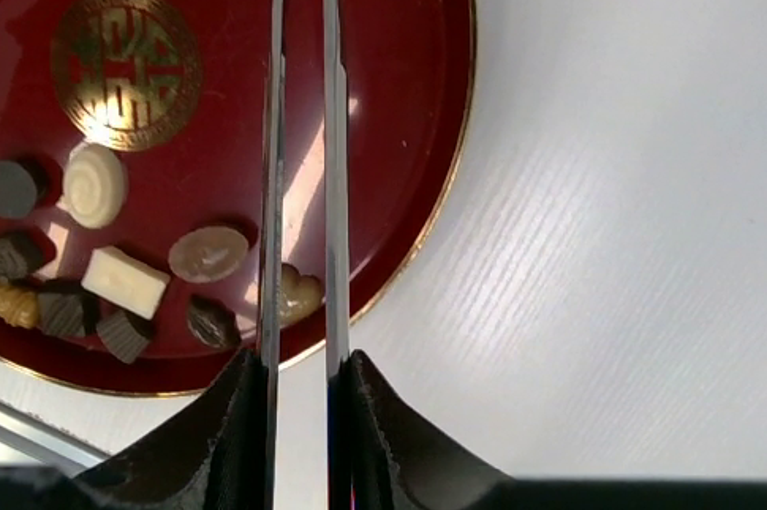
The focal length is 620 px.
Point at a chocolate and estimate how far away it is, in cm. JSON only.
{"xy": [127, 333], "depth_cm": 29.8}
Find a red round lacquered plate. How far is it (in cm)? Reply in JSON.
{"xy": [43, 2], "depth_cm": 27.0}
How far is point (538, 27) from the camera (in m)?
0.255
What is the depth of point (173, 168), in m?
0.286
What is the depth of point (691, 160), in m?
0.263
